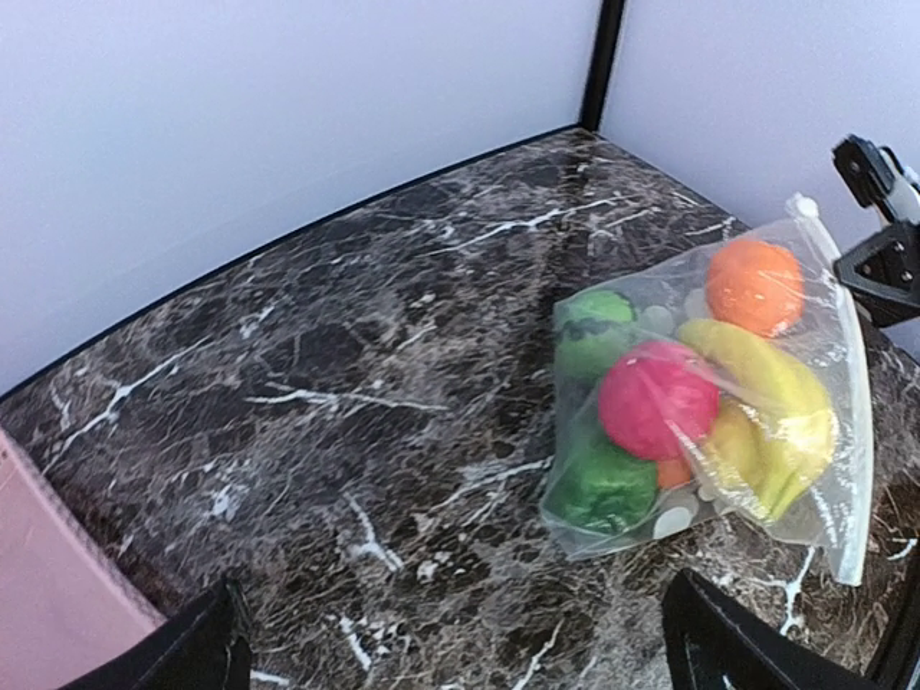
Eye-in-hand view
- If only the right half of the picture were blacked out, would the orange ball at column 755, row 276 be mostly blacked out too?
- yes
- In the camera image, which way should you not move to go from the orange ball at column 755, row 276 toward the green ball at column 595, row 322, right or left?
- right
